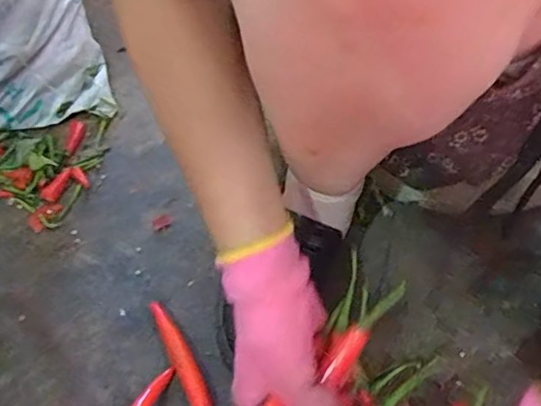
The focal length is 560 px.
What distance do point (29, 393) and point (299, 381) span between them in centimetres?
27.3

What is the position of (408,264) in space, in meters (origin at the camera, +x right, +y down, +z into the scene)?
(0.134, 0.060, 0.562)

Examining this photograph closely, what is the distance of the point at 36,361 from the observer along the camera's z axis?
0.51 meters

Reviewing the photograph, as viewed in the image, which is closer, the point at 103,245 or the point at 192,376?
the point at 192,376

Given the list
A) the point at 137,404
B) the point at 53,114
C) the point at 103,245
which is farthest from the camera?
the point at 53,114

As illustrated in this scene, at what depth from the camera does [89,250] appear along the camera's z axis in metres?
0.56

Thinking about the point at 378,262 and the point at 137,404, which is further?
the point at 378,262

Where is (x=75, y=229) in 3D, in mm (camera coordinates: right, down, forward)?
(-205, 28, 575)

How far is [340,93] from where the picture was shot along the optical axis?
0.26m

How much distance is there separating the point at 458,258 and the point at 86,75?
0.47m

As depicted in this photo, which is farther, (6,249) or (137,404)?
(6,249)

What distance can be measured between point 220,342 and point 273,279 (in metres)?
0.17

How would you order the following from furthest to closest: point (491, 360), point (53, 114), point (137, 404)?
point (53, 114), point (491, 360), point (137, 404)

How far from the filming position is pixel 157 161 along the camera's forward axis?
61.9 centimetres

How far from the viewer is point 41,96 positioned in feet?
2.06

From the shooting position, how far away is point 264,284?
0.37 meters

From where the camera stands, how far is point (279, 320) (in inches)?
14.58

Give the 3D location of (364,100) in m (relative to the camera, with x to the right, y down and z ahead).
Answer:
(0.044, -0.049, 0.269)

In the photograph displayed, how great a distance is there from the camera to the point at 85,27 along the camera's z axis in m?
0.69

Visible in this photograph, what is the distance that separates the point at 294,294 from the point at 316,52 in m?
0.19

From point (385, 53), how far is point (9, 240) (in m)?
0.49

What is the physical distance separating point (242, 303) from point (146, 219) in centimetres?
23.5

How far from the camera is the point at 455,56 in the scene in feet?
0.71
